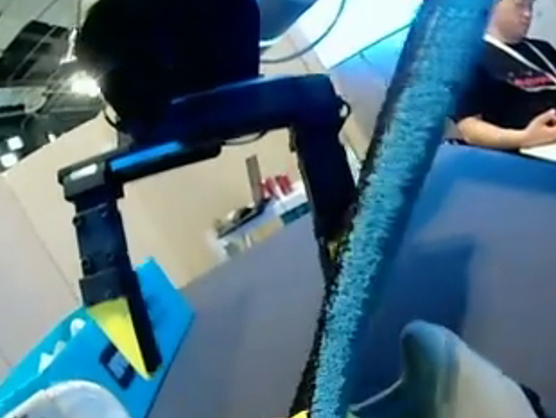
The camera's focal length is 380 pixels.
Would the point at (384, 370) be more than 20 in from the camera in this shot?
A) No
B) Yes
A
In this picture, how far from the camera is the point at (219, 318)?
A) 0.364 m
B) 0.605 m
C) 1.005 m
B
